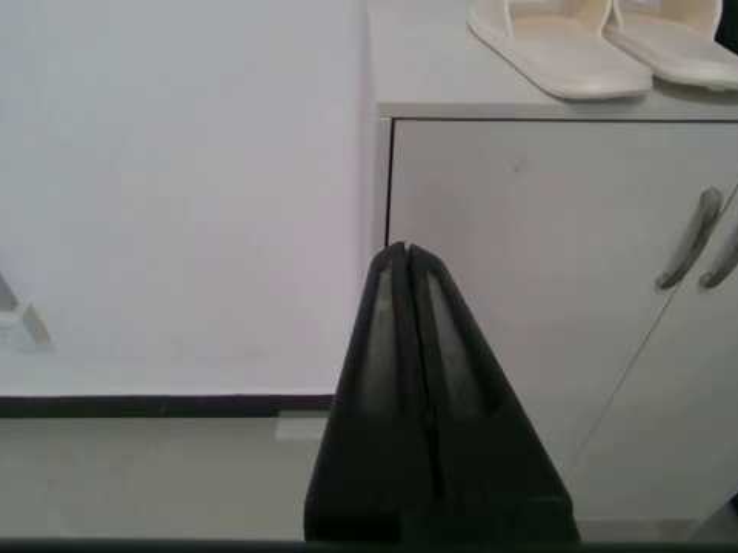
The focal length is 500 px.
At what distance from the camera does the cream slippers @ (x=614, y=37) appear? 11.5 inches
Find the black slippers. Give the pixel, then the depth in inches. I can't spot any black slippers.
